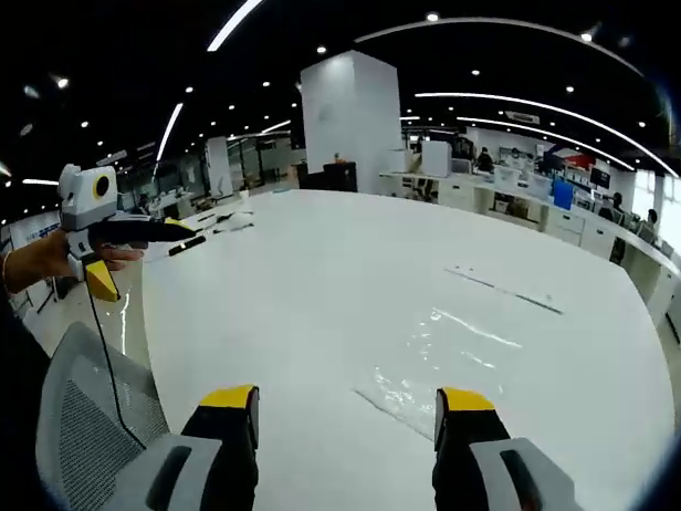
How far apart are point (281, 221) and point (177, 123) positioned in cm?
535.5

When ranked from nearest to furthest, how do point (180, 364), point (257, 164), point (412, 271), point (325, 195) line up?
point (180, 364) → point (412, 271) → point (325, 195) → point (257, 164)

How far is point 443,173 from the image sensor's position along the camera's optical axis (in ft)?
7.350

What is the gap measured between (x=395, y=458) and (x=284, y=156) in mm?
6374

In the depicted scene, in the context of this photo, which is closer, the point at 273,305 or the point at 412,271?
the point at 273,305

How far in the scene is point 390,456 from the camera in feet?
0.535

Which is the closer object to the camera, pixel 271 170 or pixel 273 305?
pixel 273 305

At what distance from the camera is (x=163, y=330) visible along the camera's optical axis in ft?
1.131

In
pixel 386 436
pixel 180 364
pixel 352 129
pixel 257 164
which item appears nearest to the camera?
pixel 386 436

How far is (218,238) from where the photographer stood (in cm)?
81.7

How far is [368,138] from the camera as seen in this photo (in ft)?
8.896

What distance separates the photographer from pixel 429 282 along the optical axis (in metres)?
0.449

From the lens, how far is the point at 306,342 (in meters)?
0.324

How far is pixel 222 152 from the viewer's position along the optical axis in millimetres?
5209

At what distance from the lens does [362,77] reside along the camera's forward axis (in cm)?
233.1

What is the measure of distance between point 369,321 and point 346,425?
179 mm

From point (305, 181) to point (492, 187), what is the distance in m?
2.266

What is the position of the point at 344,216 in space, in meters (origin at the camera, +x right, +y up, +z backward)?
(0.015, 0.157, -0.928)

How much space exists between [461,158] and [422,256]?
155.76 inches

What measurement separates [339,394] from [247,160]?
6489 millimetres

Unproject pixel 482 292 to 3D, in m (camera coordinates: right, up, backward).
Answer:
(0.284, -0.069, -0.401)

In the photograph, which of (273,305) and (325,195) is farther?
(325,195)

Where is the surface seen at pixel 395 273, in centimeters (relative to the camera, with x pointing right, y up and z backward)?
(11.7, -3.8, -48.8)
